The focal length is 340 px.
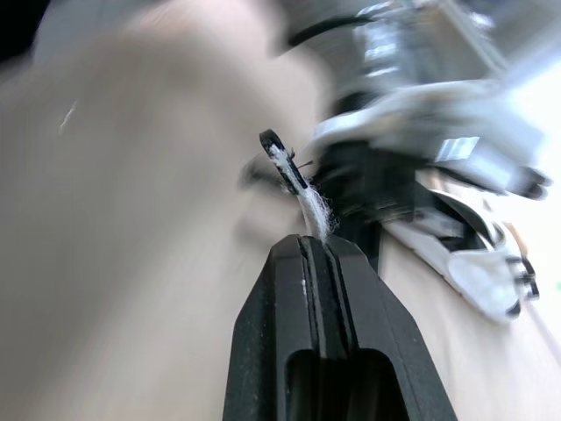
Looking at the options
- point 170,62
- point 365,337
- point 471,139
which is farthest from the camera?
point 170,62

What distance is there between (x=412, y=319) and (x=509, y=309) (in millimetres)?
377

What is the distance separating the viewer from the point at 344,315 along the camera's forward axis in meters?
0.062

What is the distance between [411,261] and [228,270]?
0.673ft

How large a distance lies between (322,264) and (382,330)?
1.9cm

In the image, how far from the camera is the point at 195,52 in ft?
0.886

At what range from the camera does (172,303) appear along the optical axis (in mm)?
150

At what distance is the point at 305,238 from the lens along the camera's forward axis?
0.085 m

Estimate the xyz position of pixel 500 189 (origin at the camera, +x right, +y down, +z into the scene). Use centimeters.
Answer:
(8.5, -0.9, 12.8)

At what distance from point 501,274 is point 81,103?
38.2cm

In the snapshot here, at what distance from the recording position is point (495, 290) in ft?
1.110

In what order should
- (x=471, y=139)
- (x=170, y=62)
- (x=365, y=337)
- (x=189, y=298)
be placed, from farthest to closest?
(x=170, y=62) → (x=189, y=298) → (x=471, y=139) → (x=365, y=337)

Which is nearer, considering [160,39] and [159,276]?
[159,276]

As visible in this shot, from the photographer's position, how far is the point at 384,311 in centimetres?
6.4

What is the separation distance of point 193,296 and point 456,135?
12.8 cm

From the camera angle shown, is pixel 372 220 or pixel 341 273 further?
pixel 372 220

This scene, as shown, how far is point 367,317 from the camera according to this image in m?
0.062

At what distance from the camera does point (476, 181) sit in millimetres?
127

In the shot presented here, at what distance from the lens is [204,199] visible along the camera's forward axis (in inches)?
7.67

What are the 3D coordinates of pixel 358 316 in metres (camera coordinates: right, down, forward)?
(0.014, 0.019, 0.061)

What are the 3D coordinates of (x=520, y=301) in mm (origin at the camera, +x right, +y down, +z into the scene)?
(261, 96, 361)

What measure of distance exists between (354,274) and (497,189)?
9.3cm
